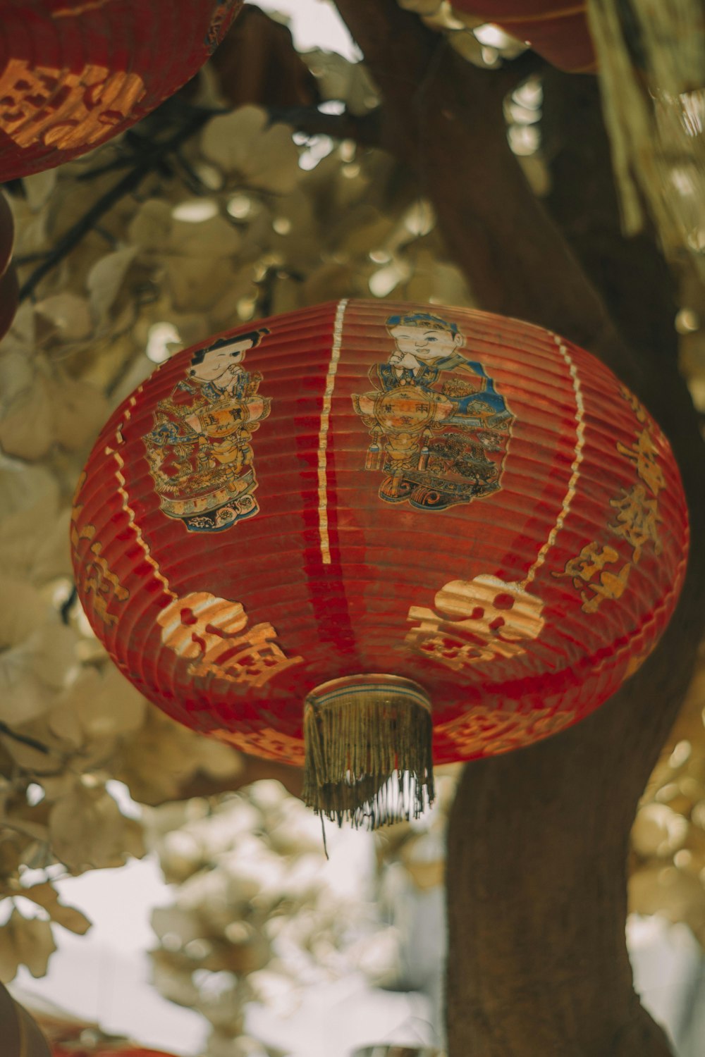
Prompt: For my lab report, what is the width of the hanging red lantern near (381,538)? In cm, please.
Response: about 35.4 centimetres

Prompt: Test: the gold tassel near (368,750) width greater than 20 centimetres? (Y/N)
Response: N

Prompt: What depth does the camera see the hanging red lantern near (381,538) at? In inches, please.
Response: about 45.6 inches

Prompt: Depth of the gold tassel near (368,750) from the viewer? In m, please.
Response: about 1.240 metres

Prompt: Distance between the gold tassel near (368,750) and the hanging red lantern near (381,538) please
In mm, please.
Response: about 152 millimetres

